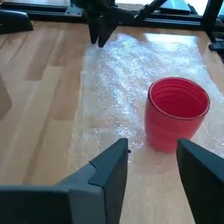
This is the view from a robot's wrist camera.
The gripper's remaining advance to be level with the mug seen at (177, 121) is 15.0 centimeters.
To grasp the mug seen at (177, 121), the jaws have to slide right.
